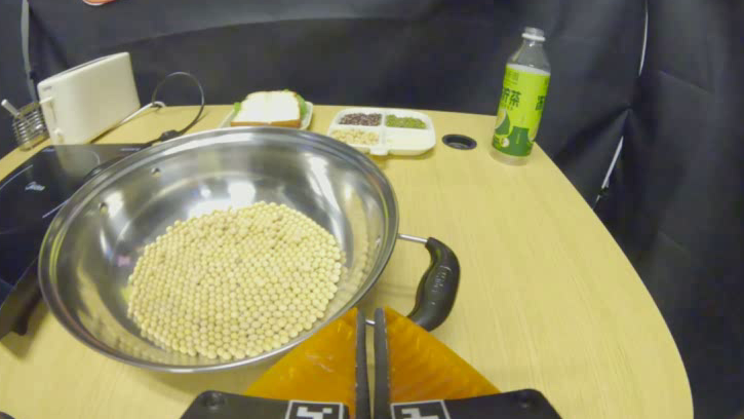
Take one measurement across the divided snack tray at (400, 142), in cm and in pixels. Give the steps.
True span ≈ 16.3 cm
Edges: (328, 129), (435, 133)
Apparent span = √((435 - 328)² + (133 - 129)²) = 107 px
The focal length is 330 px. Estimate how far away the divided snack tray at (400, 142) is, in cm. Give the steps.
Distance = focal length · true span / apparent span = 330 · 16.3 / 107 = 50.3 cm
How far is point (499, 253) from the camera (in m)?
0.278
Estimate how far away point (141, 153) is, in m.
0.278
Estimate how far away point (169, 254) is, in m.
0.244
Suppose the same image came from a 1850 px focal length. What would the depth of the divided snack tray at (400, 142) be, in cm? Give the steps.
Distance = focal length · true span / apparent span = 1850 · 16.3 / 107 = 281.8 cm
